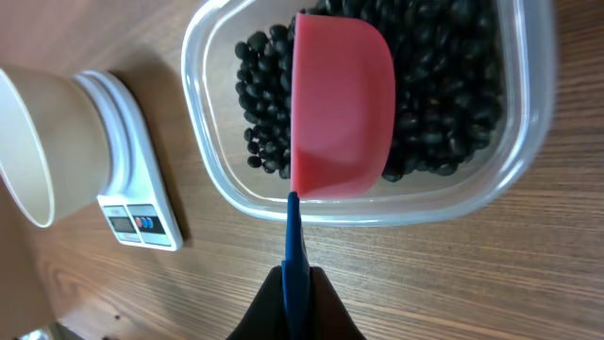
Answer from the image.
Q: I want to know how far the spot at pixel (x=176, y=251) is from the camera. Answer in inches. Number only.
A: 15.0
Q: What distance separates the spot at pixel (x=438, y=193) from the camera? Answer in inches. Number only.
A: 4.6
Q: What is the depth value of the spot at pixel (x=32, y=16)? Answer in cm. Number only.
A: 43.8
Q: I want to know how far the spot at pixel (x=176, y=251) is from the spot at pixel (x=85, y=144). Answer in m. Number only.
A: 0.164
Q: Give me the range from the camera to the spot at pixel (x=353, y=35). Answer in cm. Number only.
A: 11.8
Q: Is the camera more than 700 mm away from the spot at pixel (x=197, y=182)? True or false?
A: False.
